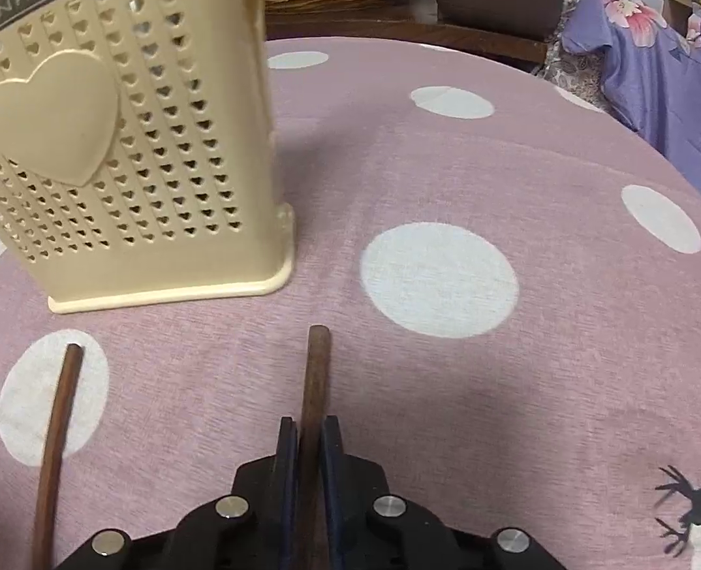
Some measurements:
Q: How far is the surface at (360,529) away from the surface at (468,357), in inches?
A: It's about 3.6 in.
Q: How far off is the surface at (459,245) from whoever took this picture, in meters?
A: It's 0.189 m away.
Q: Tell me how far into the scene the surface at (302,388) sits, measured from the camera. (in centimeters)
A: Close to 14.1 cm.
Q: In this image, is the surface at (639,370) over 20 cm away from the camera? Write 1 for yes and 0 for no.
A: 0
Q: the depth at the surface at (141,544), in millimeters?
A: The surface at (141,544) sits about 59 mm away.
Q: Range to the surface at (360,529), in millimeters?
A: The surface at (360,529) sits about 71 mm away.
